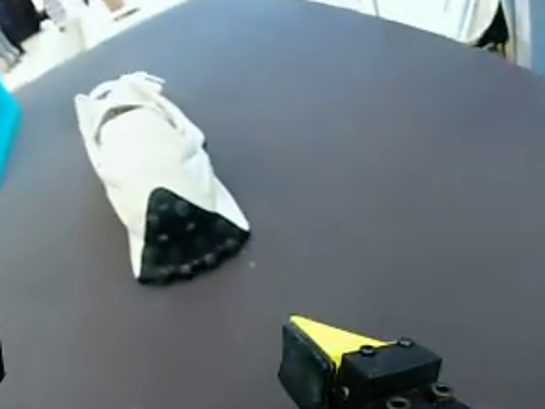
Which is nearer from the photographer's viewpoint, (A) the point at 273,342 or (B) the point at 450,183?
(A) the point at 273,342

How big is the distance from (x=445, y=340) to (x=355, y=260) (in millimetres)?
83

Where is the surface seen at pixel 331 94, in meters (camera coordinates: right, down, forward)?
(0.069, -0.117, 0.421)

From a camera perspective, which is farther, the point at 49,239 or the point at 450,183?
the point at 49,239

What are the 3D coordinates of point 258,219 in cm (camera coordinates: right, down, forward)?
(-1.1, 1.1, 30.8)

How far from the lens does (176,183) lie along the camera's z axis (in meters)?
0.24

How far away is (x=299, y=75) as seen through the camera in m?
0.47

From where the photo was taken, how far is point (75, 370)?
23.0 cm

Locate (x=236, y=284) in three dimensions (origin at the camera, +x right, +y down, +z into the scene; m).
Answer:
(-0.023, 0.054, 0.265)

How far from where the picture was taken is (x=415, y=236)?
10.12 inches

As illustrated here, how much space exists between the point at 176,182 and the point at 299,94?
0.24 m

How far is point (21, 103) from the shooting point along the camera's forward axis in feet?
2.57

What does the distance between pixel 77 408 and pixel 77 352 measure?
0.05 m

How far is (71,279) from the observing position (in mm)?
302

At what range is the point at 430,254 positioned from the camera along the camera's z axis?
0.799 ft

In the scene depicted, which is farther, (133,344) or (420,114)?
(420,114)

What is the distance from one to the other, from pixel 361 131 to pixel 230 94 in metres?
0.20

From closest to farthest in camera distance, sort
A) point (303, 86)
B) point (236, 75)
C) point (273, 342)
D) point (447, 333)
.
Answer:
point (447, 333) → point (273, 342) → point (303, 86) → point (236, 75)

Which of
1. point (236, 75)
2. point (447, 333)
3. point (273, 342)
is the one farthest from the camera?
point (236, 75)

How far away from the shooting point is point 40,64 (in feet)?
15.07

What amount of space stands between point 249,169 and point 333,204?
9.6cm

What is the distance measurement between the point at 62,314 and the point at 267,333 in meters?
0.17

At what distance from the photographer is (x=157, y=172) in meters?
0.23
